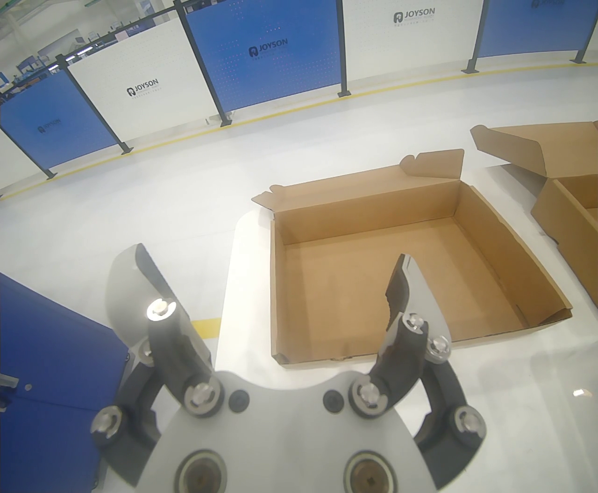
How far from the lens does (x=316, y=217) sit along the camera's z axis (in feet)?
1.265

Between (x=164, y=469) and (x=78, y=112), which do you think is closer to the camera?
(x=164, y=469)

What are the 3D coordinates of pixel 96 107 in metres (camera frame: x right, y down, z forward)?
(-2.569, -1.838, 2.748)

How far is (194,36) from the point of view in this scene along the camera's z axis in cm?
226.5

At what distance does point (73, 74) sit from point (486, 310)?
4.212 meters

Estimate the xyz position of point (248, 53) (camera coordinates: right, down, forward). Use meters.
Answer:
(-0.476, -2.175, 2.427)

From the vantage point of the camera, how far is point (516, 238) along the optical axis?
26.2 cm

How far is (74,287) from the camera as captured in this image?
1.587 meters

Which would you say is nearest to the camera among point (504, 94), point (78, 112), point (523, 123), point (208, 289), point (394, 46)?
point (208, 289)

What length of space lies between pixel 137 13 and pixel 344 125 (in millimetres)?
2567

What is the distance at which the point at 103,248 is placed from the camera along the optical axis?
71.39 inches

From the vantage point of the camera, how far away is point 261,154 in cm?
224.8

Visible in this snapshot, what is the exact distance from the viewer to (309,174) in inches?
72.95

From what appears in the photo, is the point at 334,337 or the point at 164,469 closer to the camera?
the point at 164,469

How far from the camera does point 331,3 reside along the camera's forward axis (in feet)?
6.796

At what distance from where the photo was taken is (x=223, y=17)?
84.28 inches

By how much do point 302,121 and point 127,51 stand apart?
2144 millimetres

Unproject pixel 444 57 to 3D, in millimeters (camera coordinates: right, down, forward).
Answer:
(1833, -2237, 2449)

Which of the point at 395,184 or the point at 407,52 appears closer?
the point at 395,184

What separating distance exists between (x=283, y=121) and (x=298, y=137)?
0.508 meters

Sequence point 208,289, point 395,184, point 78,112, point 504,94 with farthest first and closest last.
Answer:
point 78,112, point 504,94, point 208,289, point 395,184

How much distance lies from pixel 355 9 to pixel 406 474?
3.287 m

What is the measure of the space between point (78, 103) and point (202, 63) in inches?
70.52
